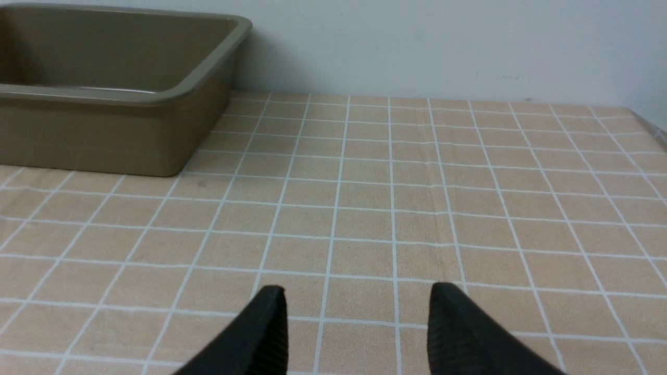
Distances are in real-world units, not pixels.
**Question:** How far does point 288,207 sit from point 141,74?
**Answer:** approximately 29.6 centimetres

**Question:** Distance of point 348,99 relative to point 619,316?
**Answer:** approximately 37.6 centimetres

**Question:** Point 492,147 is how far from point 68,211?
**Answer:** approximately 39.6 centimetres

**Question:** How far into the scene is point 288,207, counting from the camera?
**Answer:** approximately 39.8 centimetres

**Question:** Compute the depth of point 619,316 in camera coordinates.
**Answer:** approximately 31.2 centimetres

